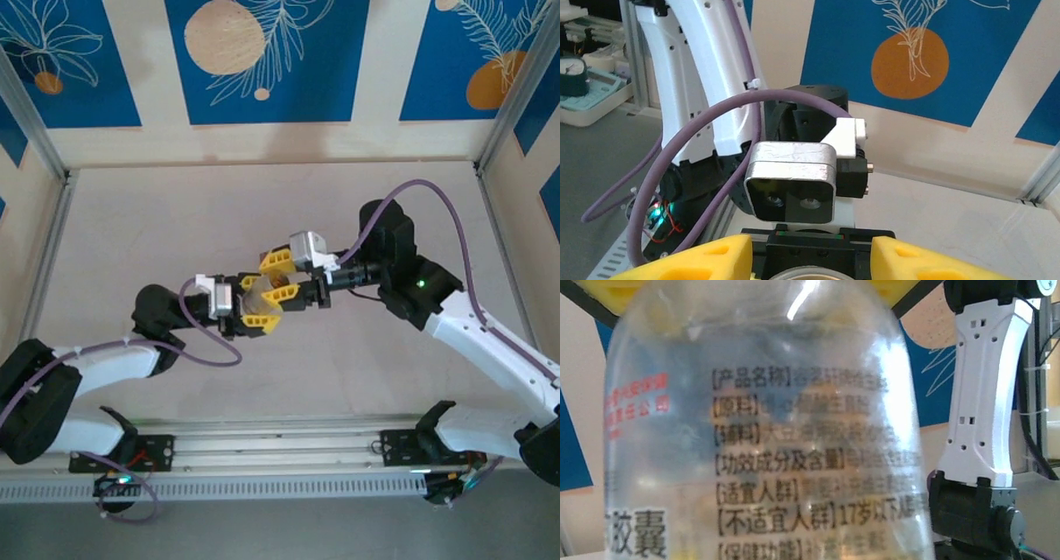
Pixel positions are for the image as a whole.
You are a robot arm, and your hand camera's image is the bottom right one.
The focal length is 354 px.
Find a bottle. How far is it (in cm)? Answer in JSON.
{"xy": [777, 447], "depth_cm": 5.0}
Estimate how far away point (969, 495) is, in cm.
36.1
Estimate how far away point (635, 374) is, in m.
0.056
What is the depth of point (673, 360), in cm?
5.3
